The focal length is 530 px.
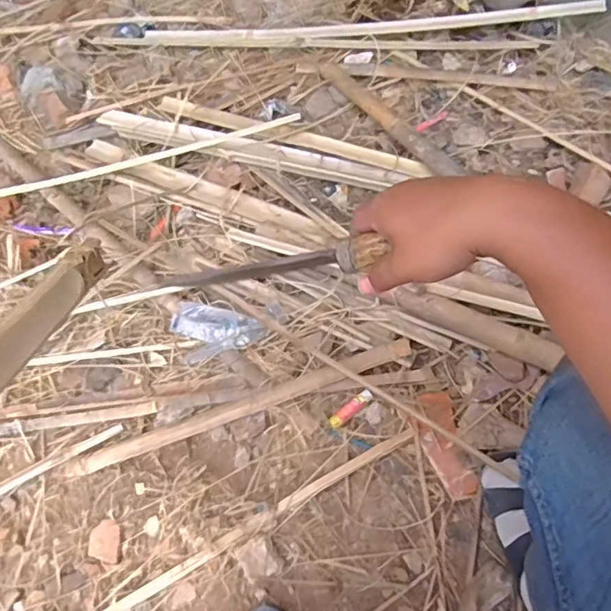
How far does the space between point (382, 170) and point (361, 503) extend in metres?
0.559

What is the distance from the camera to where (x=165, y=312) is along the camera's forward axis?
86.3 cm

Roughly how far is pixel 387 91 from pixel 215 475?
29.98 inches

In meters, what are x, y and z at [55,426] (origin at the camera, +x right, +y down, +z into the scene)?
(-0.371, 0.180, 0.786)

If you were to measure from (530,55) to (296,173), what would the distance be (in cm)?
50.5

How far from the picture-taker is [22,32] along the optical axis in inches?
44.28

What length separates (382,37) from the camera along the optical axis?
106.6 cm

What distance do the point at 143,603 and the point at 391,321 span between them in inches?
20.42

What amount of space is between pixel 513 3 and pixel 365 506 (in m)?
0.980

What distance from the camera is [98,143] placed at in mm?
1014

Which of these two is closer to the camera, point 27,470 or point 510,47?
point 27,470

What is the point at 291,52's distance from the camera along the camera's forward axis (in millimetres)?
1058

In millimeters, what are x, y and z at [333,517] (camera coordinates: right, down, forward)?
(39, 292, 719)

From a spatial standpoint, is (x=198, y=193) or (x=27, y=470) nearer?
(x=27, y=470)

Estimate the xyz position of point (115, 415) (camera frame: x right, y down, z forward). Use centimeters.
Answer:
(-28.6, 16.6, 79.5)

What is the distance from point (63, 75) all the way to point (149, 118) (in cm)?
20.5

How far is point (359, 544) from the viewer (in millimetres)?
702

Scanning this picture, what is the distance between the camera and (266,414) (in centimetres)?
77.9

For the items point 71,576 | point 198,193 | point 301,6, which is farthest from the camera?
point 301,6

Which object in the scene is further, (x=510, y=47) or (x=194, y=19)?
(x=194, y=19)

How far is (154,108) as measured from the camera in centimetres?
103.2

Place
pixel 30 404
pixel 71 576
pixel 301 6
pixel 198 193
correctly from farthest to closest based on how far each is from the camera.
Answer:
pixel 301 6, pixel 198 193, pixel 30 404, pixel 71 576

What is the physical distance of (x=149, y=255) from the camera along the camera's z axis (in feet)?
2.892
